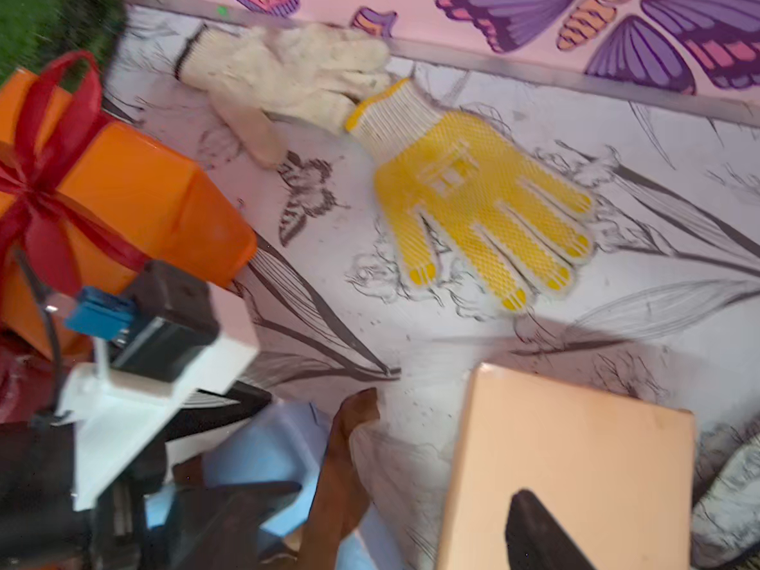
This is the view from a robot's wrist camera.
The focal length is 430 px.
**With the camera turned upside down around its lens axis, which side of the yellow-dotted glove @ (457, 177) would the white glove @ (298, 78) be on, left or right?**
Right

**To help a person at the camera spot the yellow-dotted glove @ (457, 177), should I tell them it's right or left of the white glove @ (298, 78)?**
Right

